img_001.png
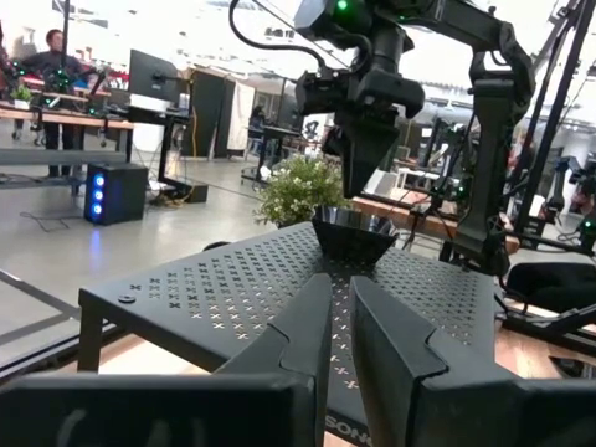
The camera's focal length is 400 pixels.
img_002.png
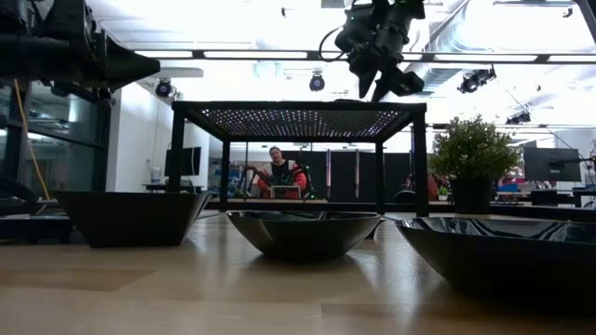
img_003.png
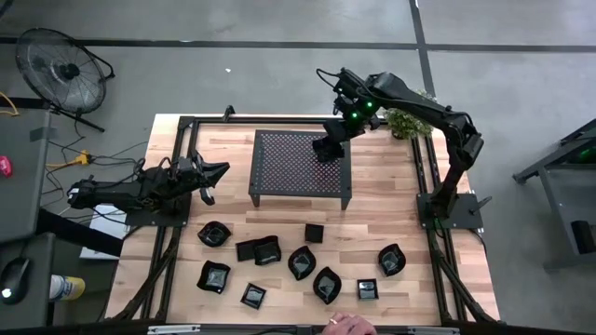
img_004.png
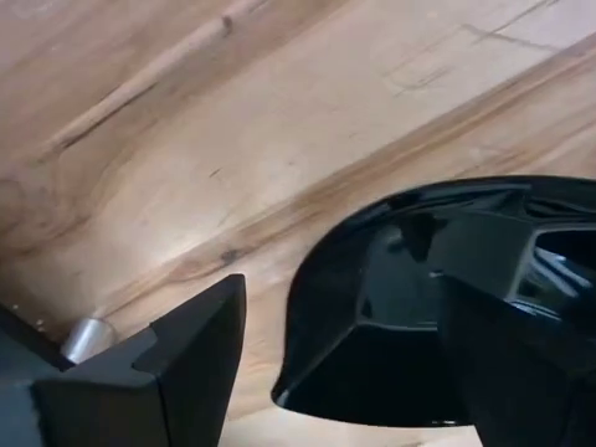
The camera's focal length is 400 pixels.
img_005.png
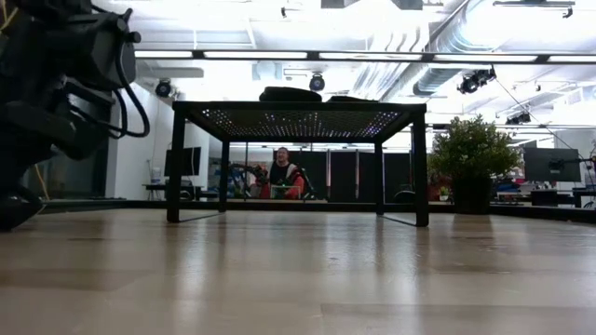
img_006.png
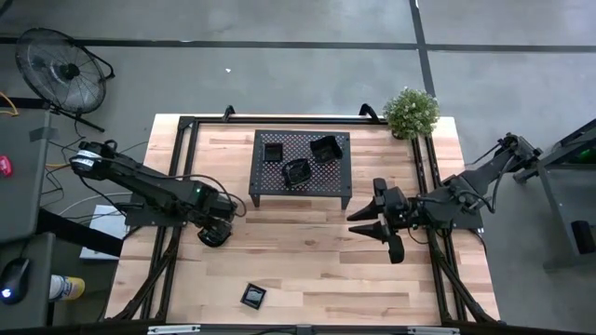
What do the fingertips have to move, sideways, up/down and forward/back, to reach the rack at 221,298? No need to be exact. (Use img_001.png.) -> The rack at 221,298 is 3 in left, 3 in down and 5 in forward.
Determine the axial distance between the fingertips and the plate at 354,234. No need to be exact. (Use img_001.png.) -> 10 in ahead.
